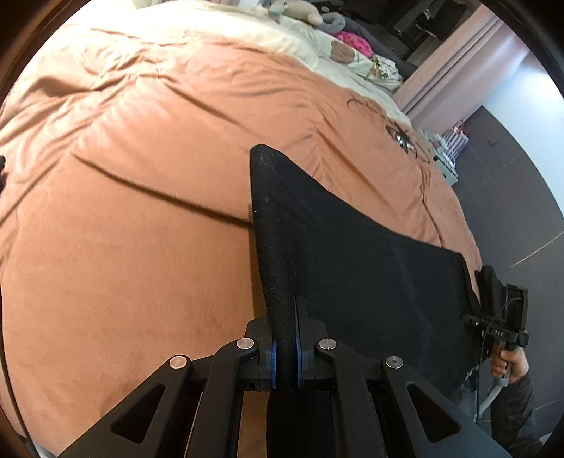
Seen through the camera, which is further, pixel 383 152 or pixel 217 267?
pixel 383 152

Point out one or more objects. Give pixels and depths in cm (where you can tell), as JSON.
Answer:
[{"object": "grey stuffed toy", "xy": [300, 11]}, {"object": "pants", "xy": [352, 267], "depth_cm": 20.5}, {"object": "rust-brown bedspread", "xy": [140, 229], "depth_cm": 17.5}]

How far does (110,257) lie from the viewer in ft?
0.492

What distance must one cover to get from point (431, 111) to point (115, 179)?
6.019 feet

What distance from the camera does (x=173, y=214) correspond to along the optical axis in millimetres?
197

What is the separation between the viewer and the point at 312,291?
0.559 ft

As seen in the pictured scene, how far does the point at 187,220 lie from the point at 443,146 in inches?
67.68

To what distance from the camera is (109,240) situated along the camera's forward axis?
154 mm

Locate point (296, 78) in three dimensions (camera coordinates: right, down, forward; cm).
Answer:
(3.6, -46.3, 47.8)

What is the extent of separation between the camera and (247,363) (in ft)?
0.231

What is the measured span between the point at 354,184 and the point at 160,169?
29.8 cm

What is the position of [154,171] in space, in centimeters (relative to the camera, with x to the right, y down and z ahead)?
(-14.4, -8.1, 20.2)

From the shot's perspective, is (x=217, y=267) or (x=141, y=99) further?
(x=141, y=99)

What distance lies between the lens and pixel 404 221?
374 mm

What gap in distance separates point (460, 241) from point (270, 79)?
714mm

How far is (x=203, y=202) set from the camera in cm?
21.3

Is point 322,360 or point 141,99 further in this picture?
point 141,99

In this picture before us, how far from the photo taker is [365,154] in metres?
0.416
